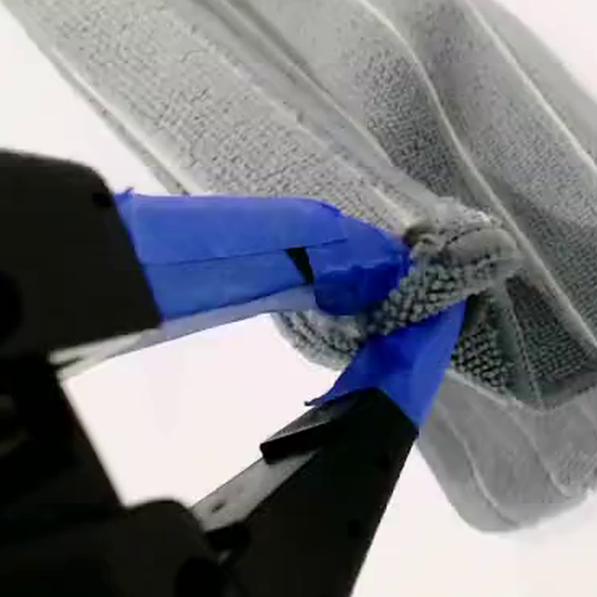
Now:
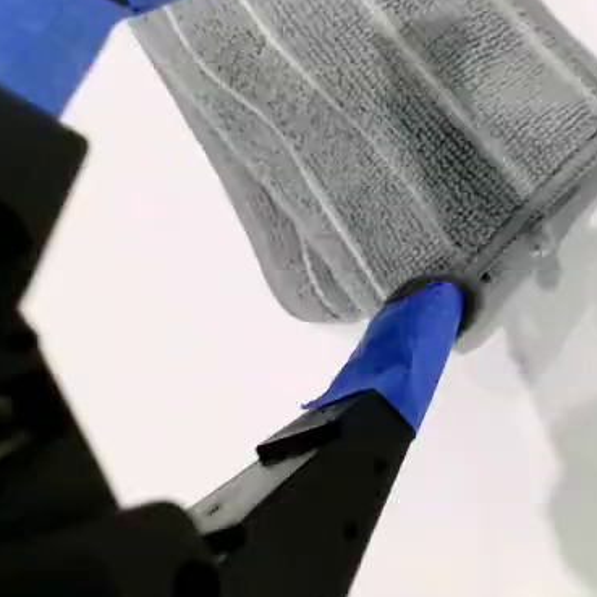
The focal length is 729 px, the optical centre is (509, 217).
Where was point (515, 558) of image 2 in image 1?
out of view
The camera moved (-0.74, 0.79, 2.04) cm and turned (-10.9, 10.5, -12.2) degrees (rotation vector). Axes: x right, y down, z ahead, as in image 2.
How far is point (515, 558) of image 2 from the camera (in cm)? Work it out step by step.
In image 1: out of view, so can't triangulate
Estimated depth ~ 19.9 cm
